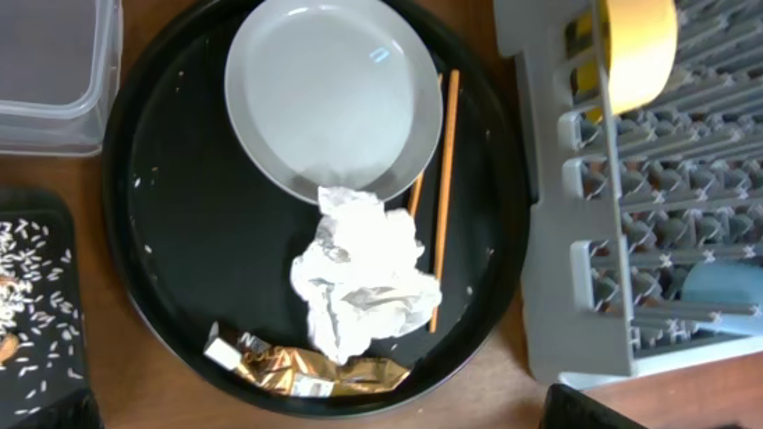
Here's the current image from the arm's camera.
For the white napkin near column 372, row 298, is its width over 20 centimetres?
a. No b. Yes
a. No
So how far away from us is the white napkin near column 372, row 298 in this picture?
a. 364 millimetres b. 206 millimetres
a. 364 millimetres
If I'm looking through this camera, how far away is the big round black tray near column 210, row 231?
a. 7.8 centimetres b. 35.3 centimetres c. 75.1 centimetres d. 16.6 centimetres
b. 35.3 centimetres
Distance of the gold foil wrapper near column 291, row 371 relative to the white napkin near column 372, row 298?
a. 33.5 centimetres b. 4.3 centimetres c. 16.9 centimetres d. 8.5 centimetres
d. 8.5 centimetres
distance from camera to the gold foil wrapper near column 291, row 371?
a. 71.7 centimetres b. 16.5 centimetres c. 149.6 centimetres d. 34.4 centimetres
d. 34.4 centimetres
